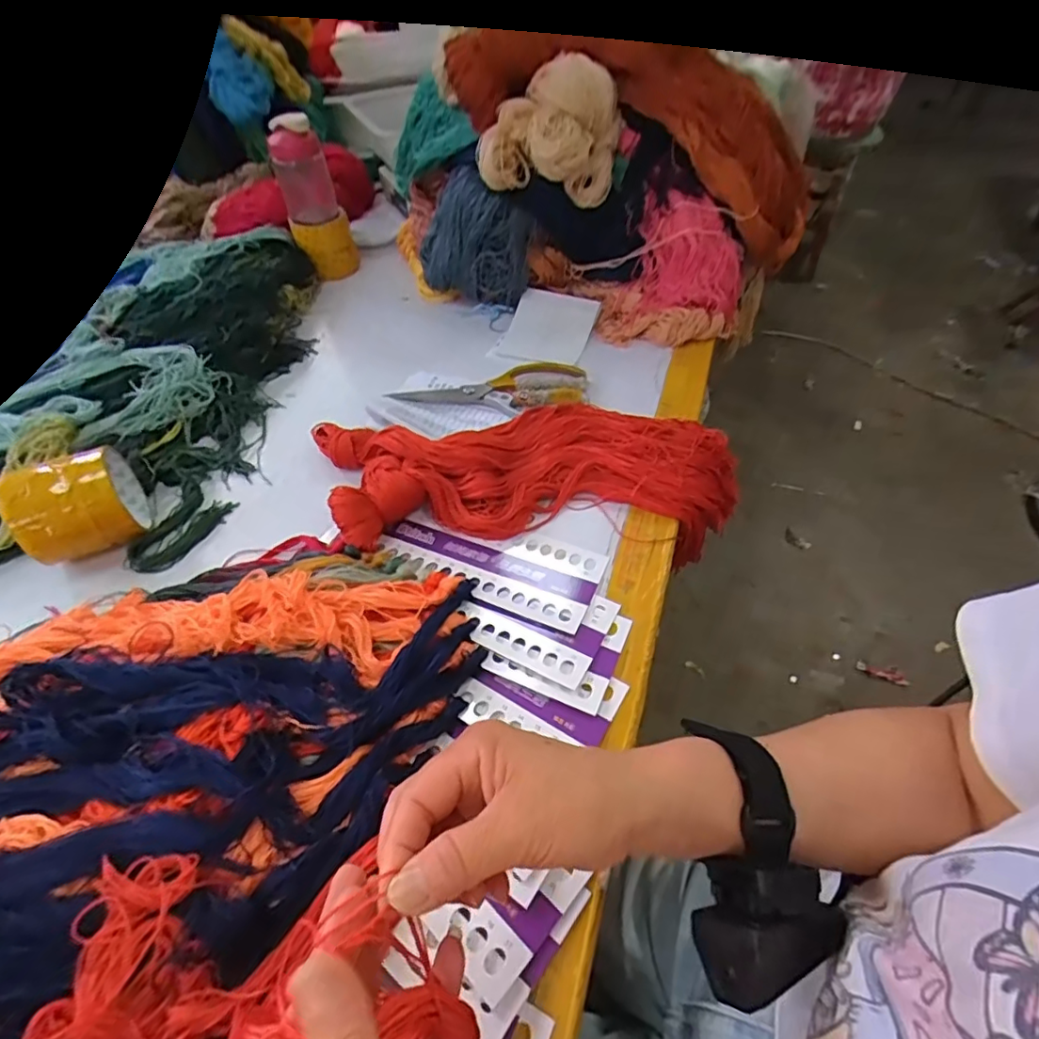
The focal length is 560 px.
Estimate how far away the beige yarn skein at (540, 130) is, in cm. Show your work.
Edge pixels: (581, 53), (581, 209)
True size across the view ≈ 18.2 cm
Apparent size = 209 - 53 = 156 px
Depth = focal length × true size / apparent size = 560 × 18.2 / 156 = 65.3 cm
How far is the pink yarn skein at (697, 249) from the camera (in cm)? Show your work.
Edge pixels: (672, 191), (732, 323)
True size across the view ≈ 18.3 cm
Apparent size = √((732 - 672)² + (323 - 191)²) = 145 px
Depth = focal length × true size / apparent size = 560 × 18.3 / 145 = 70.7 cm
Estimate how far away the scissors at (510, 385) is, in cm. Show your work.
Edge pixels: (390, 399), (586, 378)
True size across the view ≈ 22.1 cm
Apparent size = √((586 - 390)² + (399 - 378)²) = 197 px
Depth = focal length × true size / apparent size = 560 × 22.1 / 197 = 62.8 cm
